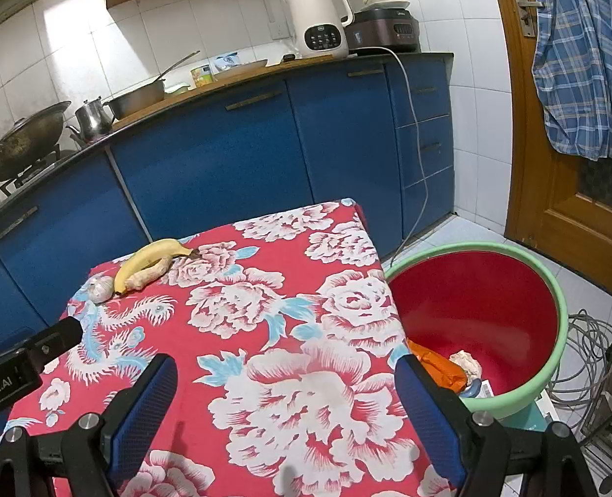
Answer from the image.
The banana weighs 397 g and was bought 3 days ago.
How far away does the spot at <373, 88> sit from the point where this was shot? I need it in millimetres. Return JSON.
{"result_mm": 858}
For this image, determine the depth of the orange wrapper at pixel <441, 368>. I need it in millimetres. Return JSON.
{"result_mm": 407}
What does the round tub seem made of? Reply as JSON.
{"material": "plastic"}
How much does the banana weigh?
The banana weighs 397 g.
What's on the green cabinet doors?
The cabinet doors are blue.
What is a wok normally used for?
It is used for cooking food, such as stir-frying.
